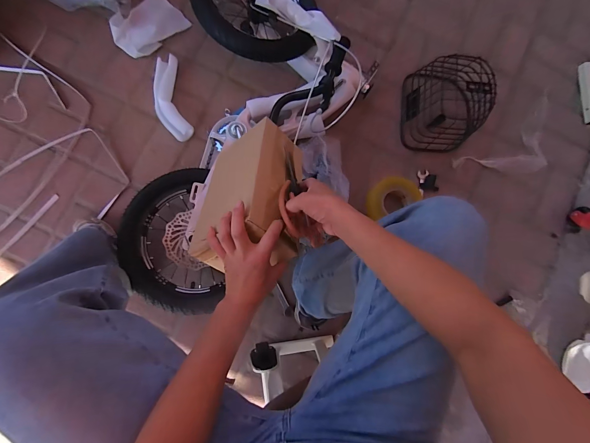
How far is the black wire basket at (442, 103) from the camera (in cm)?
80.0
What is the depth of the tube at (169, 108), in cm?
82.0
